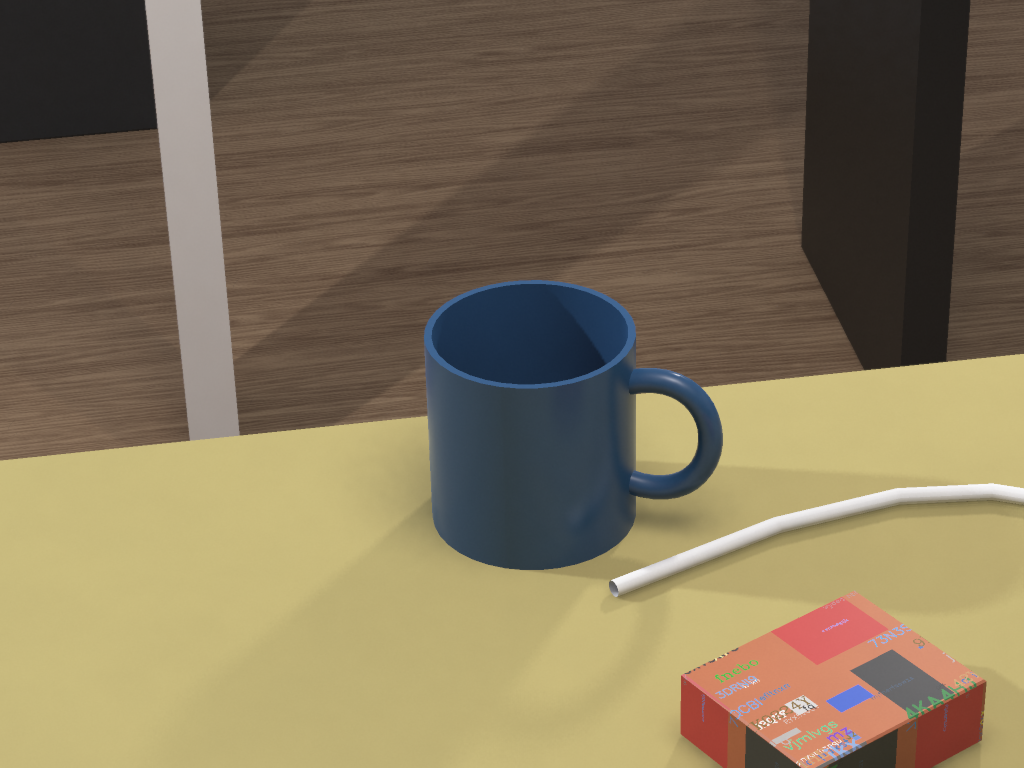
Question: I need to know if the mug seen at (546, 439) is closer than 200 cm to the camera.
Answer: yes

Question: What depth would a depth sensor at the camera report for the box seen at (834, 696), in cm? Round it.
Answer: roughly 99 cm

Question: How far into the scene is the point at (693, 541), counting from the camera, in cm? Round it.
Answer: roughly 112 cm

